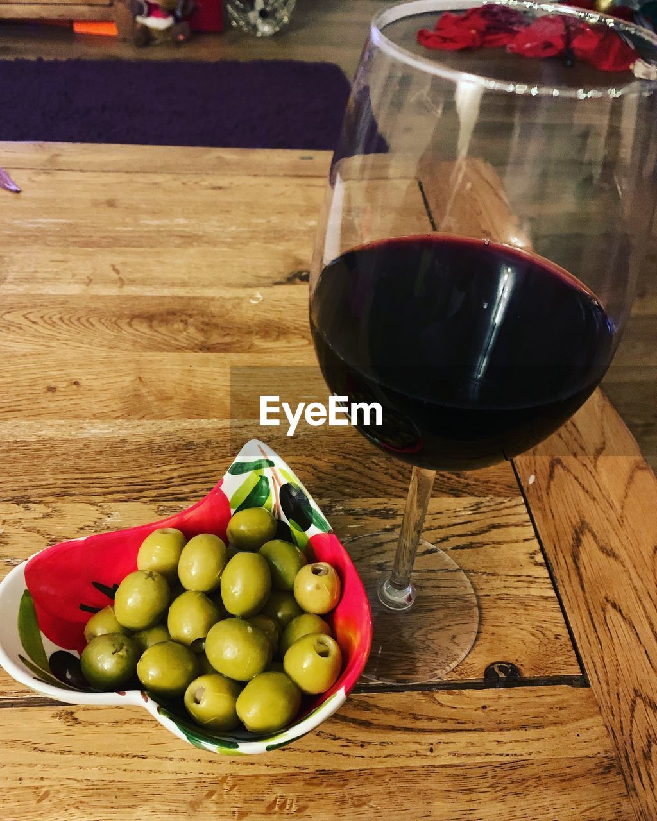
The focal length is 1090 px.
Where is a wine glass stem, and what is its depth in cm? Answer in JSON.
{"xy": [408, 542], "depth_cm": 41.0}
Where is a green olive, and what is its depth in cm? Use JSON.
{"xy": [269, 702], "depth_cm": 35.1}
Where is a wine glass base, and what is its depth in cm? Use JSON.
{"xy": [421, 621], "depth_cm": 41.5}
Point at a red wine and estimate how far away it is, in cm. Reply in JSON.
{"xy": [458, 345], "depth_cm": 35.9}
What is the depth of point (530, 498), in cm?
46.2
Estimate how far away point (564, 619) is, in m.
0.416
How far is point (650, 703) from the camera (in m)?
0.392
